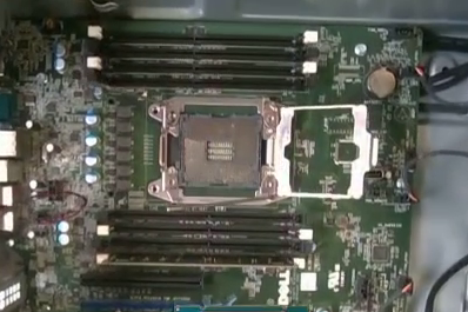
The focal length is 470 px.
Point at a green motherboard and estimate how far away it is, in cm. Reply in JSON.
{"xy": [125, 100], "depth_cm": 33.5}
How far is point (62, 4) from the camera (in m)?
0.305
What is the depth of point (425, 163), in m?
0.358
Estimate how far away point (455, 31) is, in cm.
34.0
